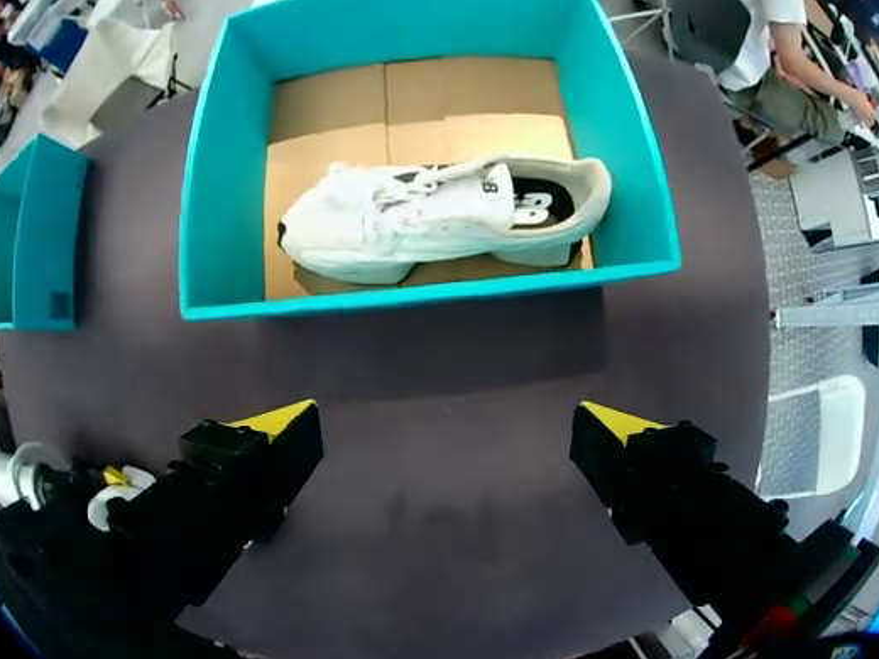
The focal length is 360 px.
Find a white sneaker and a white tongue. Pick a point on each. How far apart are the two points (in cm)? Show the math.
White sneaker: at (365, 225), depth ≈ 27.0 cm
White tongue: at (479, 196), depth ≈ 25.7 cm
Difference in the image plane ≈ 8.9 cm
Depth difference = 27.0 − 25.7 = 1.3 cm
Straight-line distance = √(difference in the image plane² + depth difference²) = √(8.9² + 1.3²) = 9.0 cm
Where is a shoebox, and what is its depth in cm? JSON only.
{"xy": [426, 70], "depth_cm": 37.1}
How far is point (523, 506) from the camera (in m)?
0.337
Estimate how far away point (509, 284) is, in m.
0.217
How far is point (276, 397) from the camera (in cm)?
33.8
